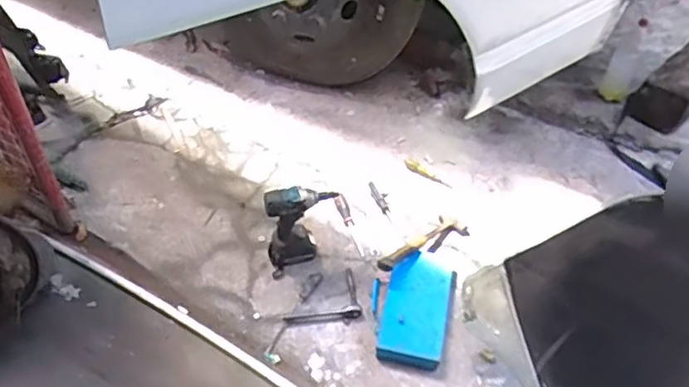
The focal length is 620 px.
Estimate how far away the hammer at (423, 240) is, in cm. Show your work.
Edges: (377, 267), (467, 226)
Real size across the line of sight ≈ 26.2 cm
Size in the image = √((467 − 377)² + (267 − 226)²) = 99 px
Distance from the camera = focal length × real size / size in the image = 620 × 26.2 / 99 = 164.1 cm
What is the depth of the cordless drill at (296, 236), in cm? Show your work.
Edges: (277, 189), (277, 278)
Real size across the line of sight ≈ 22.6 cm
Size in the image = 278 − 189 = 89 px
Distance from the camera = focal length × real size / size in the image = 620 × 22.6 / 89 = 157.4 cm
